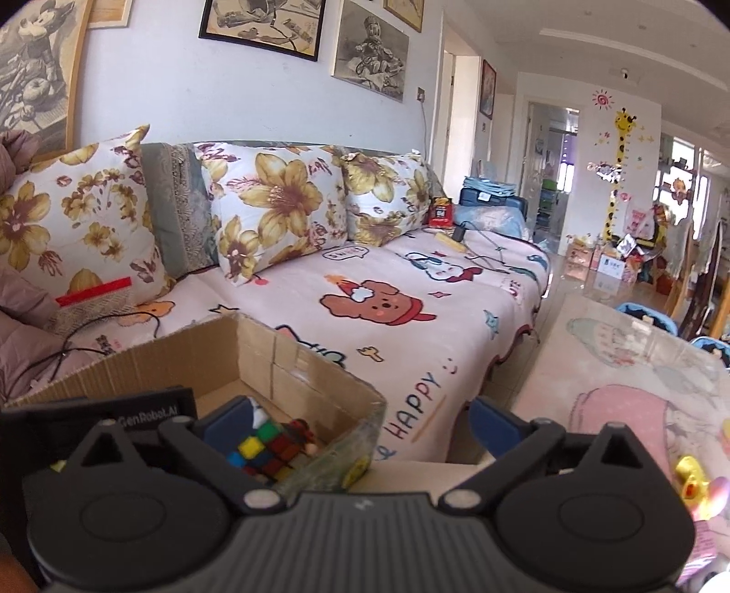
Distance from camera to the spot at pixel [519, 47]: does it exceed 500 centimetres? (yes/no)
no
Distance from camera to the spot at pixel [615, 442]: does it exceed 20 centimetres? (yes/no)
no
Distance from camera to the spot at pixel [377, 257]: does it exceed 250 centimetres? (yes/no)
no
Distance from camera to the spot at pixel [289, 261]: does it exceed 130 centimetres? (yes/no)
no
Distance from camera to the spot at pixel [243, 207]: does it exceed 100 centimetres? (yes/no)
no
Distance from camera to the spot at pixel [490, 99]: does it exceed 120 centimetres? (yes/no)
yes
